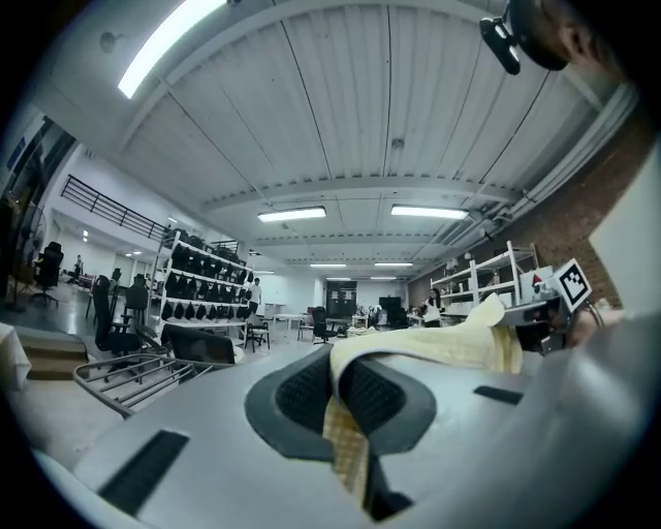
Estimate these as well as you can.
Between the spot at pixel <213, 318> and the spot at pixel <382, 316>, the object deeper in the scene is the spot at pixel <382, 316>.
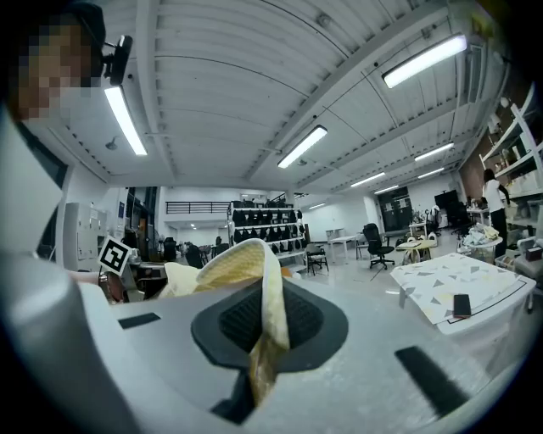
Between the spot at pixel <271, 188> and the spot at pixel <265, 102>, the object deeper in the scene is the spot at pixel <271, 188>.
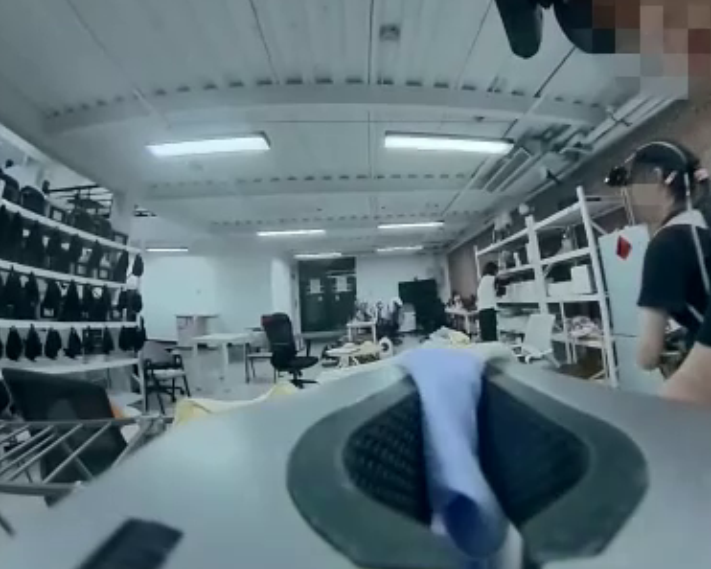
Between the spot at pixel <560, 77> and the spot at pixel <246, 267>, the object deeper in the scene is the spot at pixel <246, 267>.
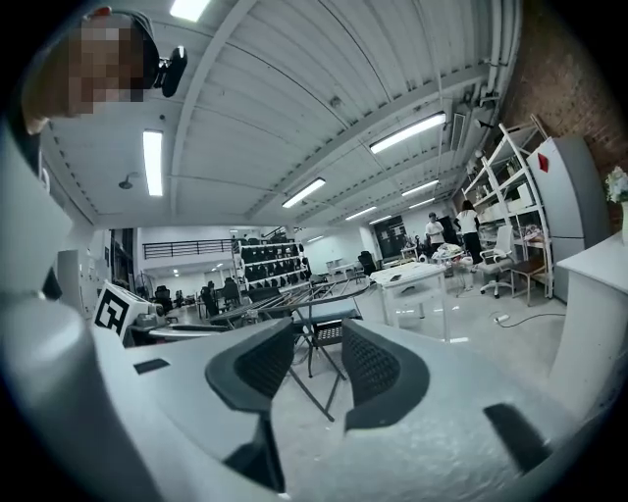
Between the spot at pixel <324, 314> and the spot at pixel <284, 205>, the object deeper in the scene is the spot at pixel <284, 205>.
